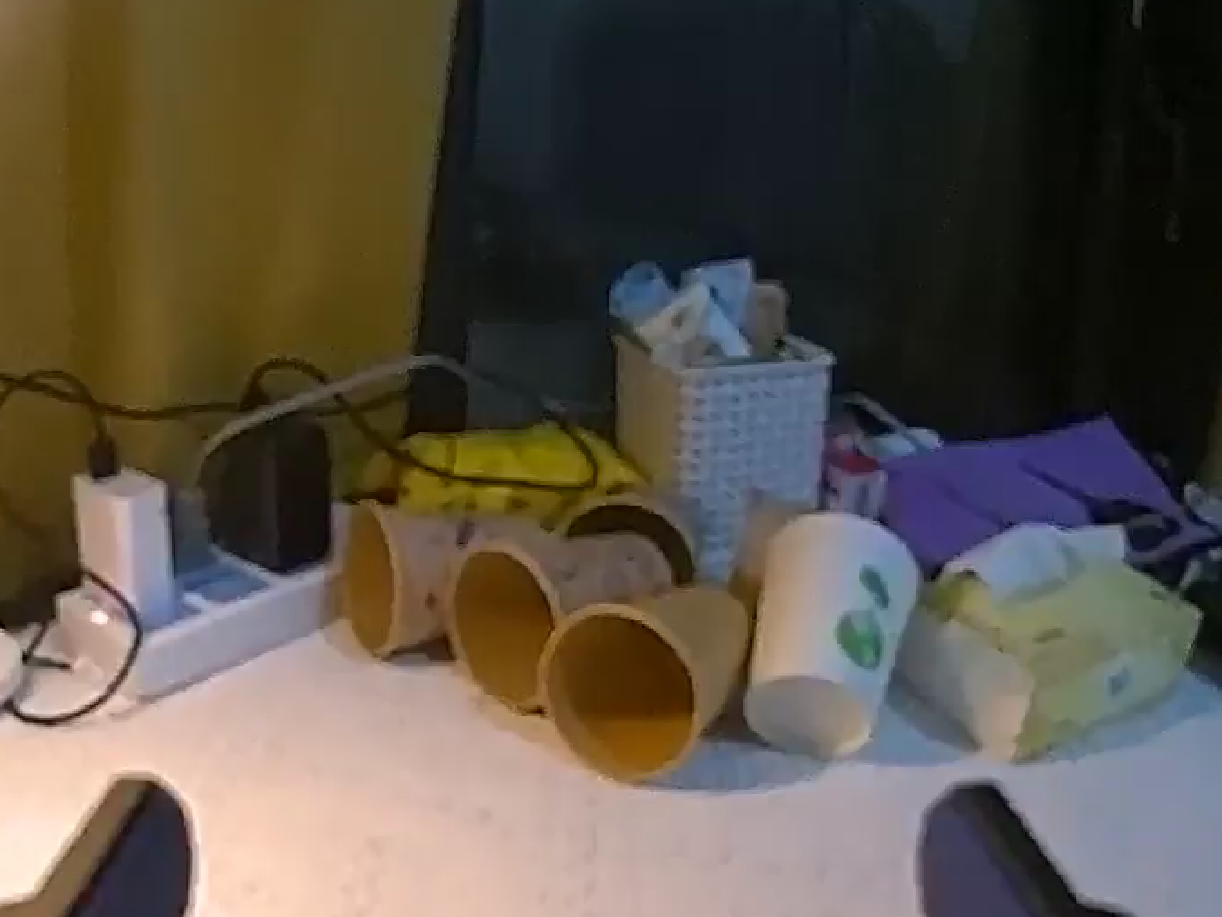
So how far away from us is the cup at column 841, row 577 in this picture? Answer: The cup at column 841, row 577 sits about 0.438 metres away.
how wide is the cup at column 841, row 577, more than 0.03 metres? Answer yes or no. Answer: yes
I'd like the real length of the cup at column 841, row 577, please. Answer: Probably 0.101 metres.
